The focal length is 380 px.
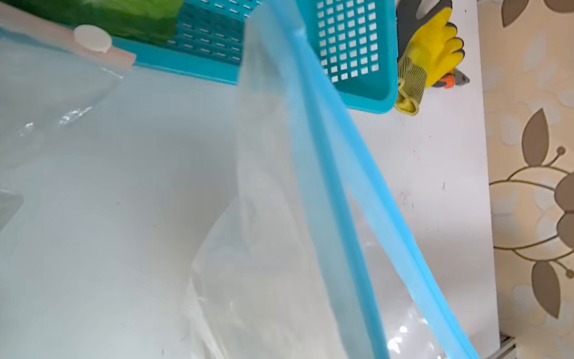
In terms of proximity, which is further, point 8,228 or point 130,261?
point 130,261

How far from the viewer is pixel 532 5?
0.703 meters

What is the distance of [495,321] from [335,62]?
0.576 metres

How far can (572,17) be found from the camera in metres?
0.636

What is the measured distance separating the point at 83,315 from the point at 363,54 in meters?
0.332

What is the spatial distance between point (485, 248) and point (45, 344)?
658 mm

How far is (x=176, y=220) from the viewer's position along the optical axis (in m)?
0.371

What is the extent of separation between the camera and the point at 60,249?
0.326 meters

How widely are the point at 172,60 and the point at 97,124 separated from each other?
0.354 feet

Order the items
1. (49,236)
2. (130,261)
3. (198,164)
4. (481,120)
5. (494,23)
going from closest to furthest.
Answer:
1. (49,236)
2. (130,261)
3. (198,164)
4. (481,120)
5. (494,23)

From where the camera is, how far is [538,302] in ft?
2.226

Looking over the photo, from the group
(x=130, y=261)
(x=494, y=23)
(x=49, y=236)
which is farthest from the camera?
(x=494, y=23)

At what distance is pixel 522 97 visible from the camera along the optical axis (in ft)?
2.346

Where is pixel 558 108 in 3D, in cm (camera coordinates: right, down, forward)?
(53.8, -13.6, 65.4)

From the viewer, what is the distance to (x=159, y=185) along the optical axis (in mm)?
367

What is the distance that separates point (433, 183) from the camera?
588mm

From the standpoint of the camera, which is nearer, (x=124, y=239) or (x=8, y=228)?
(x=8, y=228)

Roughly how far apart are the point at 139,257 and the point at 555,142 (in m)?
0.731

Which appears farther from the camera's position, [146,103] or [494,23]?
[494,23]

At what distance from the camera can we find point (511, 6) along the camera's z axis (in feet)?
2.429

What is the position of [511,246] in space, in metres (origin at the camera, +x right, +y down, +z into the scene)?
(0.487, 0.137, 0.728)

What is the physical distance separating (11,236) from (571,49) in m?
0.845

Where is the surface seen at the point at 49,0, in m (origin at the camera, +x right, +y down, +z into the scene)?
(-0.133, -0.098, 0.276)
